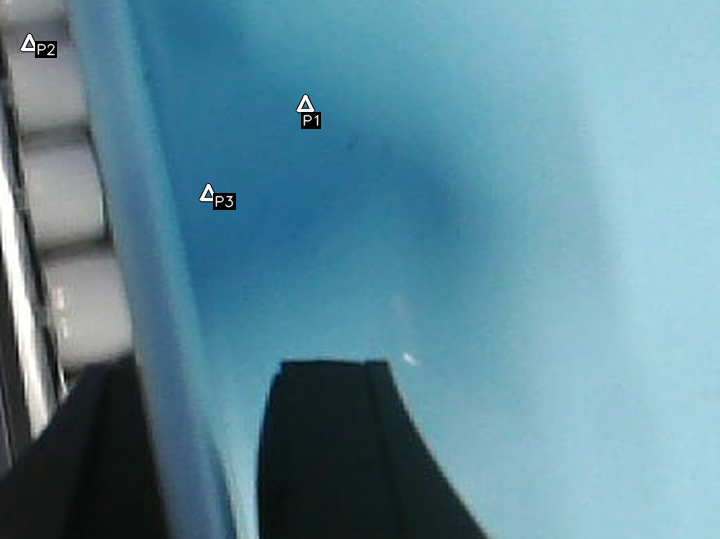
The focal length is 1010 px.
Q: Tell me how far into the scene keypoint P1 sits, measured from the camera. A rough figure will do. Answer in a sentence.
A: From where the picture was taken, keypoint P1 is about 0.21 m away.
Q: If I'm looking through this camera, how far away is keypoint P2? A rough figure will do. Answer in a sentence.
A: The estimated depth of keypoint P2 from the camera is 0.24 m.
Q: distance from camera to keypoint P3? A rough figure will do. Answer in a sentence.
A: From the lens, keypoint P3 is about 0.22 m away.
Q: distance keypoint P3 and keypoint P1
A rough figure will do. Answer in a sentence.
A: The direct distance between keypoint P3 and keypoint P1 works out to 0.03 m.
